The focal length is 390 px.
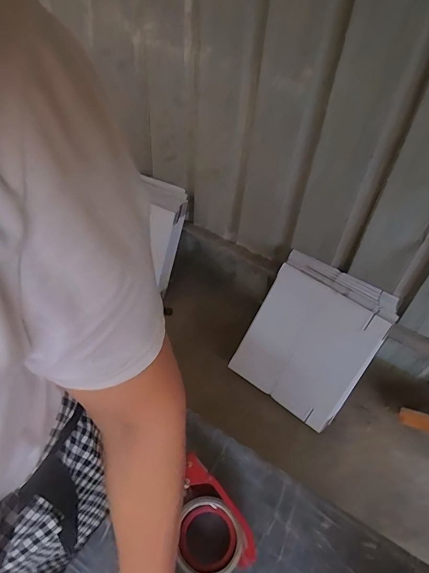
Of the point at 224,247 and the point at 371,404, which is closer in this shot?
the point at 371,404

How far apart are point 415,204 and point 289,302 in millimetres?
471

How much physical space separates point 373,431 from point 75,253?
135.9 centimetres

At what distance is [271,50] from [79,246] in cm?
126.3

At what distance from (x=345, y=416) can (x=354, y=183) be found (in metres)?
0.779

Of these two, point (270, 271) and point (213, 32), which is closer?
point (213, 32)

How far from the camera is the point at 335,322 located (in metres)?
1.199

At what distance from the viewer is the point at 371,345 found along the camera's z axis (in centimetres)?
113.9

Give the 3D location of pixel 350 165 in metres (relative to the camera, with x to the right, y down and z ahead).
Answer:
(0.439, -0.392, 1.248)

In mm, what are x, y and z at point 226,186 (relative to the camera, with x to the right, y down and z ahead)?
(44, -372, 1435)

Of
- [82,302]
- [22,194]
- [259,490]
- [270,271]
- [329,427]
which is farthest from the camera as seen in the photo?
[270,271]

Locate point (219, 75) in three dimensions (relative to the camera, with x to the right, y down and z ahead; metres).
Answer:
(0.016, -0.685, 1.252)

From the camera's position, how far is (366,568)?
1.661 ft

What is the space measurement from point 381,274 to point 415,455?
0.596 metres

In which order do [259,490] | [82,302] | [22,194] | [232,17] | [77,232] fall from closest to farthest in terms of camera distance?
1. [22,194]
2. [77,232]
3. [82,302]
4. [259,490]
5. [232,17]

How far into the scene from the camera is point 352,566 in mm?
507

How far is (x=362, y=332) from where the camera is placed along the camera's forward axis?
3.772ft

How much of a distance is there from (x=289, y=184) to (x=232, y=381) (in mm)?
722

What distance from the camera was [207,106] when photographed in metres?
1.334

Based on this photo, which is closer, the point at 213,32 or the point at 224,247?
the point at 213,32

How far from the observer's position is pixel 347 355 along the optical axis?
3.890 ft

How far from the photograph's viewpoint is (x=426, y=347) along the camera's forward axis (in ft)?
4.054

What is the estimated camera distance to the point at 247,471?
22.72 inches
